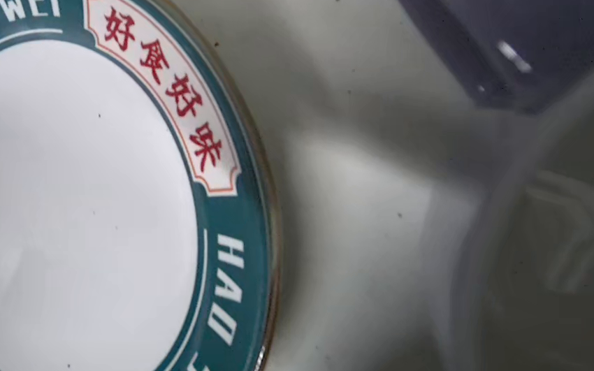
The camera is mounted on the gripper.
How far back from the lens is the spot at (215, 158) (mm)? 147 mm
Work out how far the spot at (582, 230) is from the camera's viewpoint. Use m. 0.151 m
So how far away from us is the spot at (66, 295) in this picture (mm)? 169 mm
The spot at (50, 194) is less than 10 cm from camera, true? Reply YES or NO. NO
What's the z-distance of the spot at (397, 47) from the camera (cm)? 14.8 cm
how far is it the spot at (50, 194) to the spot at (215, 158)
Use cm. 7.2 cm
